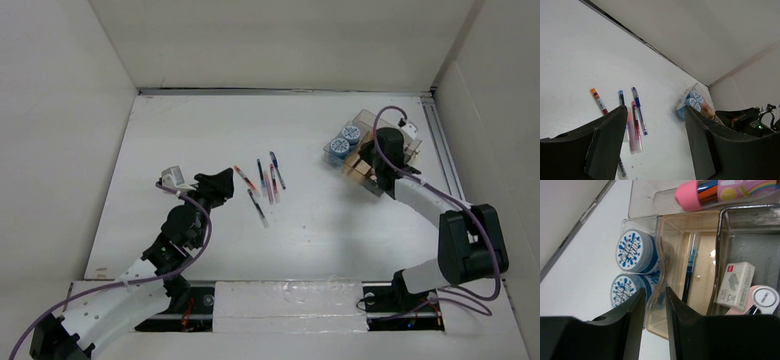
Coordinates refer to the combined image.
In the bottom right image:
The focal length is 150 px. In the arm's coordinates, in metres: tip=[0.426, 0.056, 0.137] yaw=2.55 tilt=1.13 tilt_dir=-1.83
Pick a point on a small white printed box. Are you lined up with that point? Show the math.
Small white printed box: pixel (735, 283)
Going straight down, the gripper lands at: (695, 291)
Gap right in the picture ≈ 0.063 m
Gap up in the picture ≈ 0.009 m
Picture right, in the arm's axes = (cos(yaw), sin(yaw)) = (cos(2.55), sin(2.55)) = (-0.830, 0.558)
Picture up, in the arm's axes = (-sin(yaw), cos(yaw)) = (-0.558, -0.830)
Move = gap right × picture right + gap up × picture up = 0.063 × (-0.830, 0.558) + 0.009 × (-0.558, -0.830) = (-0.057, 0.028) m
Target = tip + move = (0.426, 0.056) + (-0.057, 0.028) = (0.369, 0.084) m
Length of the move = √((-0.057)² + 0.028²) = 0.064 m
Lined up (within 0.02 m)? 0.064 ≥ 0.02, so no
